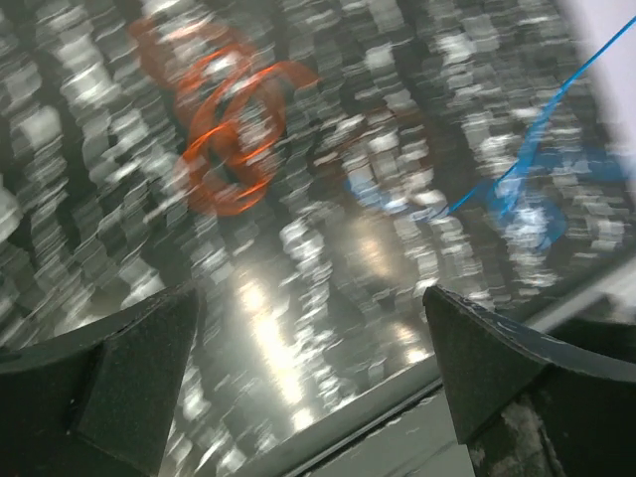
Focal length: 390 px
Q1. Which is further into the scene, the point at column 527, row 310 or the point at column 478, row 427?
(1) the point at column 478, row 427
(2) the point at column 527, row 310
A1. (2)

Q2. Which is the far one, the point at column 234, row 356 or the point at column 72, row 456?
(1) the point at column 234, row 356
(2) the point at column 72, row 456
A2. (1)

Q3. Tell me: the point at column 360, row 324 or the point at column 607, row 99, which is nearer the camera?
(1) the point at column 360, row 324
(2) the point at column 607, row 99
A3. (1)

Q4. How far does the camera sit from the point at column 157, row 383?
(1) 22.3 cm
(2) 10.8 cm
A4. (2)

Q5. What distance is there between the point at column 234, row 356 and the point at column 72, row 456?
(1) 18.5 cm
(2) 31.5 cm
A5. (2)

